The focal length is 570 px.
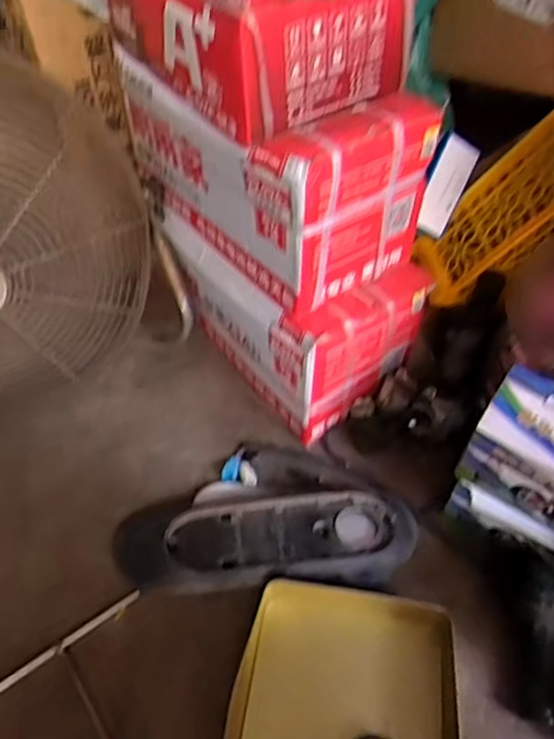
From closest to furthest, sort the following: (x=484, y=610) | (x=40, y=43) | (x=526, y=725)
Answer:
(x=526, y=725), (x=484, y=610), (x=40, y=43)

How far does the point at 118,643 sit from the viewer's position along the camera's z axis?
640mm

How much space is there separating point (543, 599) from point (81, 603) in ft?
1.751

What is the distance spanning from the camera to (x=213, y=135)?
25.00 inches

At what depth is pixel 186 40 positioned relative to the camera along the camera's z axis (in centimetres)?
56.8

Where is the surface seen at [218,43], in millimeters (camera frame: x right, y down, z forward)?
(-54, -298, 525)

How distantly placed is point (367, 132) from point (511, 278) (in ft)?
0.874

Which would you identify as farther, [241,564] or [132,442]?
[132,442]

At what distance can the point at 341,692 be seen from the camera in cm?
59.1

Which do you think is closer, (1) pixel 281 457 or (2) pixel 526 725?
(2) pixel 526 725

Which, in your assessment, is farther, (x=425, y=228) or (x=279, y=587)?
(x=425, y=228)

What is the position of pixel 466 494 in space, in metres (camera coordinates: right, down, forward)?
(0.226, 0.149, 0.684)

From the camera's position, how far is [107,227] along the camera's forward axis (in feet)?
2.274

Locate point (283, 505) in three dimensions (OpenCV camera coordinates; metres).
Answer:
(0.008, 0.170, 0.717)

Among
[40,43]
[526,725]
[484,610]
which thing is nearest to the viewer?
[526,725]

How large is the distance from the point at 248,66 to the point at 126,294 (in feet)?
1.125

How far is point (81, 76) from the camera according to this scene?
2.590 ft

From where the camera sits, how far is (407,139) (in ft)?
2.029

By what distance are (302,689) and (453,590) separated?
0.687 ft

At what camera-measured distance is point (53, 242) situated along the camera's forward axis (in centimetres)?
66.0

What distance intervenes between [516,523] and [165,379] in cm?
53.9

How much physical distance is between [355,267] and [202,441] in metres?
0.334

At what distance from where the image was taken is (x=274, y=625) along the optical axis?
2.025 feet
